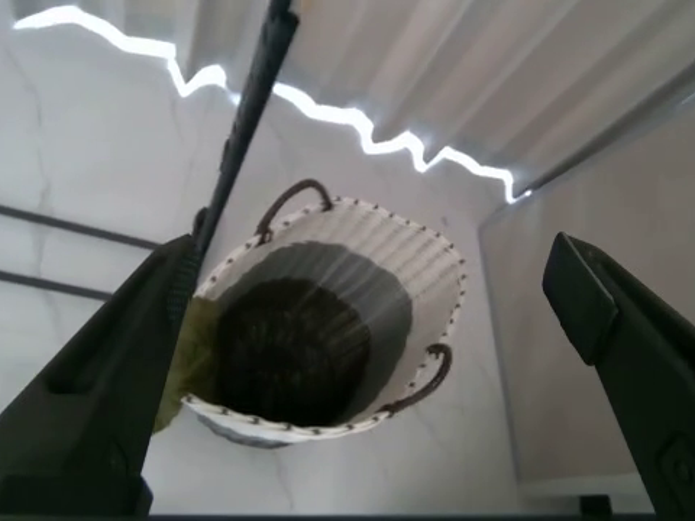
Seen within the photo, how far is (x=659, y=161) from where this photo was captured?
1.118 metres

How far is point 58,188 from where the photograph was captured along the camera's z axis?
1037mm

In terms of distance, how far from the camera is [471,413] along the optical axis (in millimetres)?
1257

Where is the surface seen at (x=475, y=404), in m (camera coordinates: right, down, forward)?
(0.348, 0.391, 1.275)

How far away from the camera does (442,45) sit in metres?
1.182

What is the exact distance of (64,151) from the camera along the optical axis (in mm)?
1075

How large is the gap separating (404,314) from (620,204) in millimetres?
662

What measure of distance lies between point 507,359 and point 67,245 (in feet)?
3.841

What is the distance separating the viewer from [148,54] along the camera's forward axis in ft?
4.213

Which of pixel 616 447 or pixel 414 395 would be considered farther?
pixel 616 447

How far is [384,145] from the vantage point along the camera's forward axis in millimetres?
1496

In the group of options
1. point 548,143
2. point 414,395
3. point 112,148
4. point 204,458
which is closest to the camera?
point 414,395

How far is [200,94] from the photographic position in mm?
1308

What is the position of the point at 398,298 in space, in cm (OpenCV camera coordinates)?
(10.6, 7.8, 97.5)

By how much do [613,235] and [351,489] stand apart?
886 millimetres

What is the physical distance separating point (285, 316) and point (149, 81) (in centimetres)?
75.4

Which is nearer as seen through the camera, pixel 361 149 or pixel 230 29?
pixel 230 29

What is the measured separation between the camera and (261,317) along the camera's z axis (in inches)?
42.44

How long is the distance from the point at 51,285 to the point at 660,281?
1309mm

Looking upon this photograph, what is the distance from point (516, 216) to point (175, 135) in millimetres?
1029

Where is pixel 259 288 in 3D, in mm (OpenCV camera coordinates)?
(-189, 59, 1001)

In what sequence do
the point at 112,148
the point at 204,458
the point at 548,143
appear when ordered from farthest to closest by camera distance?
the point at 548,143, the point at 112,148, the point at 204,458

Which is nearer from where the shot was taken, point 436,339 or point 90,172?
point 436,339
